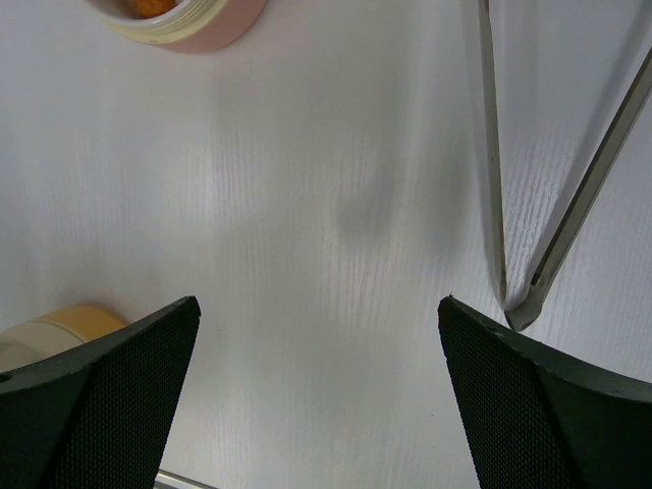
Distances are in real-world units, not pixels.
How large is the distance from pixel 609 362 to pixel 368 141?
18.8cm

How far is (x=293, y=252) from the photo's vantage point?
265 mm

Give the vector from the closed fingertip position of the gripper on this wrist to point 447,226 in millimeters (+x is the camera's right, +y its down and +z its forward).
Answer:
(75, -33, 84)

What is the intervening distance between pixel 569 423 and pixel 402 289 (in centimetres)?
17.9

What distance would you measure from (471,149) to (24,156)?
1.087 feet

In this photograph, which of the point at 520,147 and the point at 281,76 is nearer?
the point at 520,147

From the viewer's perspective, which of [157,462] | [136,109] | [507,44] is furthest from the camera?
[136,109]

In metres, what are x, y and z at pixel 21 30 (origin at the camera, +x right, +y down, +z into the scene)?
(-0.220, -0.158, 0.286)

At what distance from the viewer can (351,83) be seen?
0.231 meters

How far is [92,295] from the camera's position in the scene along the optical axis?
324 mm

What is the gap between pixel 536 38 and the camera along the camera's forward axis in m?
0.201

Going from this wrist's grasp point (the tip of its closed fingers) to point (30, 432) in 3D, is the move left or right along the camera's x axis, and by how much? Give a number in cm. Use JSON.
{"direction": "left", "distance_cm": 4.4}

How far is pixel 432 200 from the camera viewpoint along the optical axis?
0.763 ft

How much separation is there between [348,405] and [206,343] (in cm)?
11.5

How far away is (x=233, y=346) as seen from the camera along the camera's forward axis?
295 millimetres

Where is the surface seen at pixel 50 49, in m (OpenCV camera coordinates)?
(-0.198, -0.143, 0.283)

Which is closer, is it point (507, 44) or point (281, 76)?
point (507, 44)

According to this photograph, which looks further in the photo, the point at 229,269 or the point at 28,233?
the point at 28,233

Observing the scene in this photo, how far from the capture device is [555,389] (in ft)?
0.245

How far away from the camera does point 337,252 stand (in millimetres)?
256

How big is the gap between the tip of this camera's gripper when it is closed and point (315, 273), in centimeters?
11.5

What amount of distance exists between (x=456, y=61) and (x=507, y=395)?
0.182 metres

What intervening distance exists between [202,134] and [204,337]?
148 mm

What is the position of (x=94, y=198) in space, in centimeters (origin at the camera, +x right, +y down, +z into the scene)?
(-17.6, -3.8, 30.1)

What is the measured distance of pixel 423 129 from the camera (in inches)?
8.89

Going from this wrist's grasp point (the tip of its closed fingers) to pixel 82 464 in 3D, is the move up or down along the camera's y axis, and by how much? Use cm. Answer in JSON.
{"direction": "down", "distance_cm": 2.2}

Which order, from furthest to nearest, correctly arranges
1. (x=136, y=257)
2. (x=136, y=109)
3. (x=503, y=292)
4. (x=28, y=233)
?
(x=28, y=233), (x=136, y=257), (x=136, y=109), (x=503, y=292)
